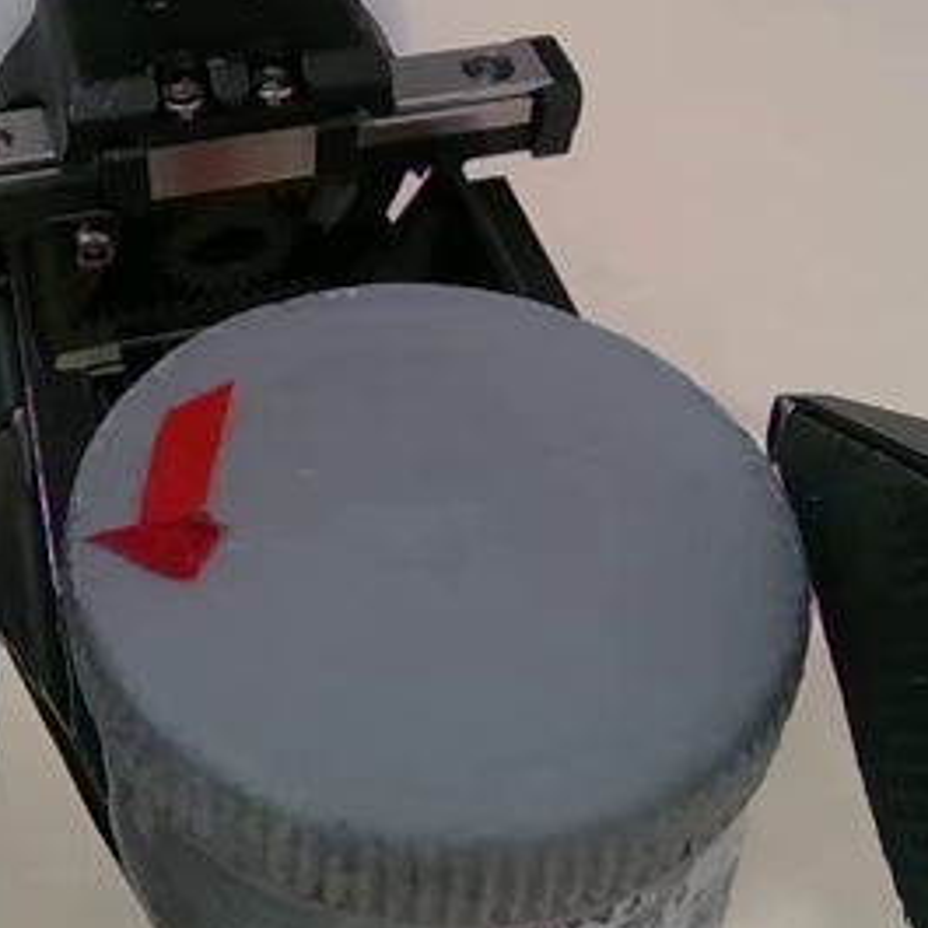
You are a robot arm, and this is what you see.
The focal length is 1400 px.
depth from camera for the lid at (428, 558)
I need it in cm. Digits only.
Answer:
8.9
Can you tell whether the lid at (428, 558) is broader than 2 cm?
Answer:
Yes
